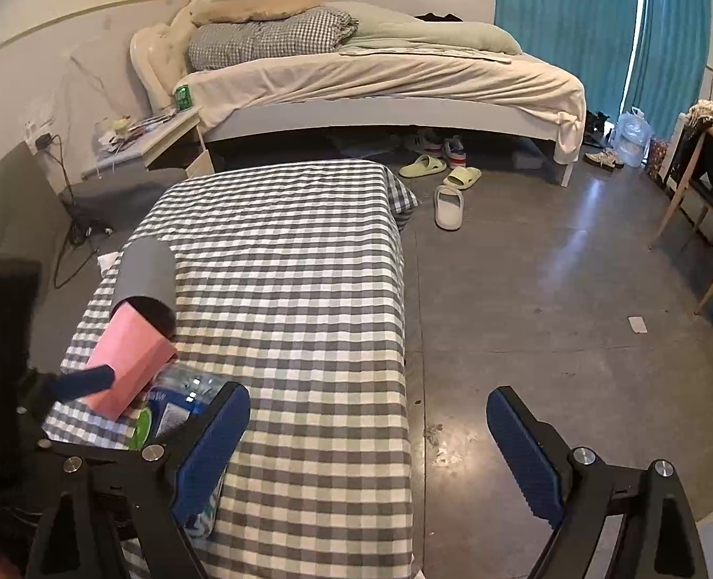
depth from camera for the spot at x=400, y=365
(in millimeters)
257

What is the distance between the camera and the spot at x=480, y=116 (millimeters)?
1207

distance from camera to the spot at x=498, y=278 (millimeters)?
988

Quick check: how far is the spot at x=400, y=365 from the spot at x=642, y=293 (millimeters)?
1249

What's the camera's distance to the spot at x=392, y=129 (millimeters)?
1691

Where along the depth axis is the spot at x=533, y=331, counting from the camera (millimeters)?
840

